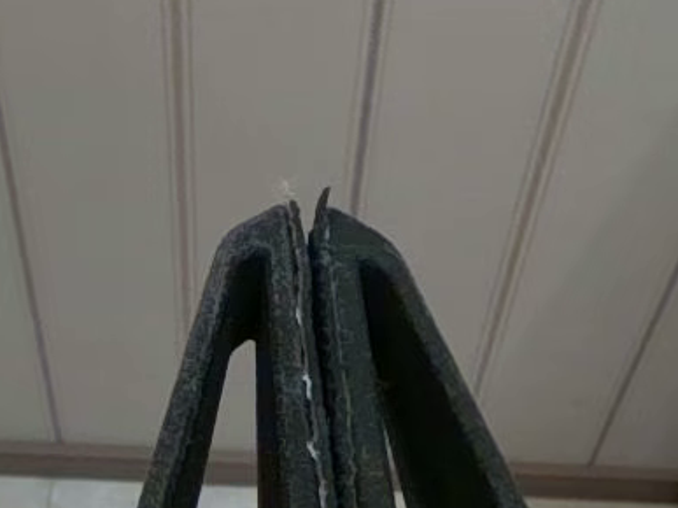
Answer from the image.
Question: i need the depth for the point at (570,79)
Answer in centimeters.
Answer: 64.9

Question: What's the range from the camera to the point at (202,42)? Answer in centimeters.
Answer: 62.4

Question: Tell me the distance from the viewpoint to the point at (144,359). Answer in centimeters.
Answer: 87.4

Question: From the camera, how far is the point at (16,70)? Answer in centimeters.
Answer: 63.9

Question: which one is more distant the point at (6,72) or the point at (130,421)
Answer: point at (130,421)

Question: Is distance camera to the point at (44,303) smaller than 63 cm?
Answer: No.

